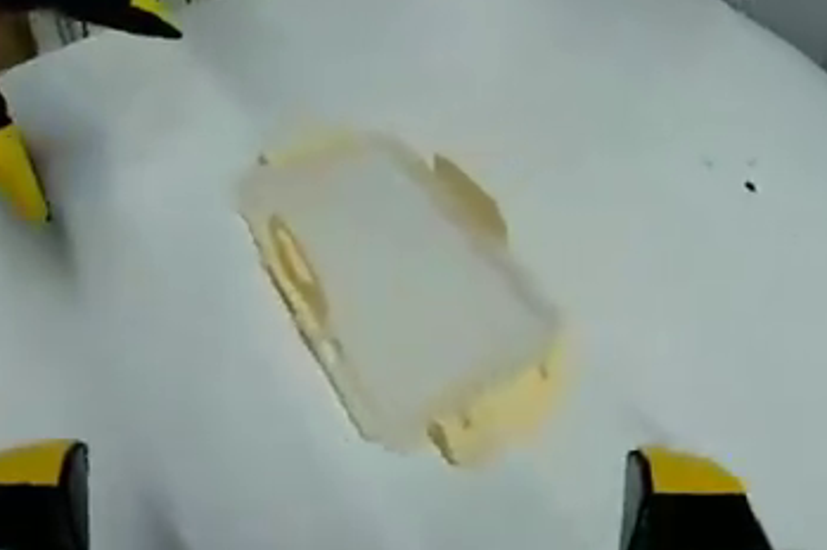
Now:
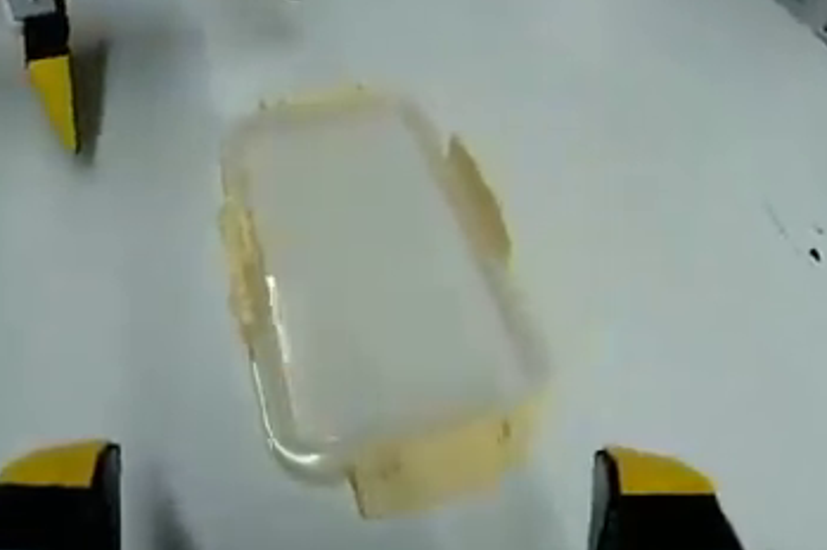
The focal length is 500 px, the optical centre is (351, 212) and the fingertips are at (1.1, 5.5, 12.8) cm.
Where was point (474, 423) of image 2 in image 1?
[516, 373]
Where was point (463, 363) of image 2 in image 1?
[490, 330]
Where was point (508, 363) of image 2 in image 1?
[527, 322]
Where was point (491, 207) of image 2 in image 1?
[485, 202]
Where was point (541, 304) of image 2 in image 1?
[540, 270]
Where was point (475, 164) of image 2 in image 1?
[463, 173]
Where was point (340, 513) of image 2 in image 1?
[432, 467]
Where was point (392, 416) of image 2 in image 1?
[446, 382]
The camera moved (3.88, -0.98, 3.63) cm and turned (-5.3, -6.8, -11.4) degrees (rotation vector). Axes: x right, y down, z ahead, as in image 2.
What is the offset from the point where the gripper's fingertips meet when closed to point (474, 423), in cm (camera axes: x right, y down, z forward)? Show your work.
Same point in image 1: (516, 373)
Lens distortion: noticeable, but triangulation still works here
With the camera's turn undone = (516, 373) rotated by (5.3, 6.8, 11.4) degrees = (547, 365)
Shift in x = 547 - 474 = 73 px
Pixels from centre = 547 - 351 = 196 px
Depth = (focal length * move right - pixels from centre * move ahead) / shift = (500 * 3.88 - 196 * 3.63) / 73 = (1940 - 711.48) / 73 = 1228.52 / 73 = 16.8 cm
Right of the camera ≈ 4.5 cm
Down from the camera ≈ 7.7 cm
Offset = (right, down, depth) - fingertips = (4.5, 7.7, 16.8) - (1.1, 5.5, 12.8) = (3.4, 2.2, 4.0) cm
Would the fingertips close on that exact spot? no
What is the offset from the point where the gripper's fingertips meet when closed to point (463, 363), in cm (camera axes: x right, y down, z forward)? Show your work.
Same point in image 1: (490, 330)
Lens distortion: small
With the camera's turn undone = (490, 330) rotated by (5.3, 6.8, 11.4) degrees = (530, 317)
Shift in x = 530 - 463 = 67 px
Pixels from centre = 530 - 351 = 179 px
Depth = (focal length * move right - pixels from centre * move ahead) / shift = (500 * 3.88 - 179 * 3.63) / 67 = (1940 - 649.77) / 67 = 1290.23 / 67 = 19.3 cm
Right of the camera ≈ 4.6 cm
Down from the camera ≈ 6.2 cm
Offset = (right, down, depth) - fingertips = (4.6, 6.2, 19.3) - (1.1, 5.5, 12.8) = (3.5, 0.7, 6.5) cm
Would the fingertips close on that exact spot? no
